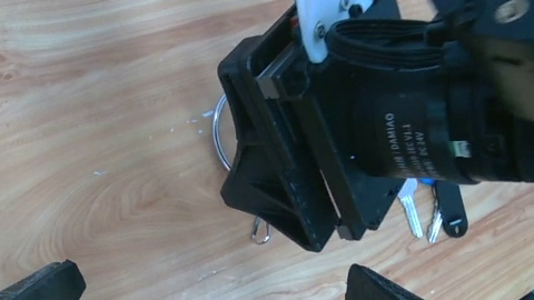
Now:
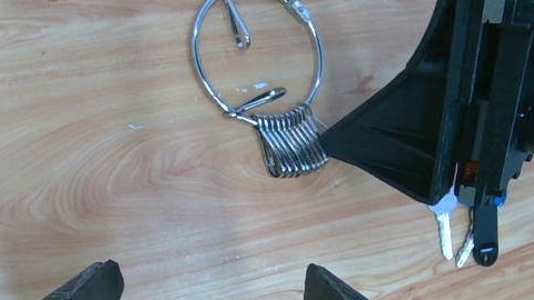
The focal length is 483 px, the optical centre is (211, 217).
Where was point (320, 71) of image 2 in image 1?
hidden
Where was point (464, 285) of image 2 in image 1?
[440, 258]
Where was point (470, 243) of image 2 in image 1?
[438, 219]
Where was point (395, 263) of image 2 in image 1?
[368, 251]
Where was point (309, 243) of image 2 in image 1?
[280, 247]
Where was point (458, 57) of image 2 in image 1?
moved
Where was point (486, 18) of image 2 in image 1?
moved
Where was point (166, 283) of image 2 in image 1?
out of view
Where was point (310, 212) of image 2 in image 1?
hidden
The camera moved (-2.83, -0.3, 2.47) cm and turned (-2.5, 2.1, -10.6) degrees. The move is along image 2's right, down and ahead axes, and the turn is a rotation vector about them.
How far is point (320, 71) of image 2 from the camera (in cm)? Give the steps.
In image 1: hidden, so can't triangulate
Estimated depth ≈ 29.4 cm
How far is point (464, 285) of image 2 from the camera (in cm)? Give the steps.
In image 1: (440, 258)
Lens distortion: small
Corrected for the turn = (440, 258) rotated by (2.5, -2.1, 10.6) degrees = (409, 275)
Shift in x = 409 − 464 = -55 px
Pixels from centre = 409 − 211 = 198 px
Depth = (focal length × move right − pixels from centre × move ahead) ÷ shift = (483 × (-2.83) − 198 × 2.47) ÷ (-55) = (-1366.89 − 489.06) ÷ (-55) = -1855.95 ÷ (-55) = 33.7 cm
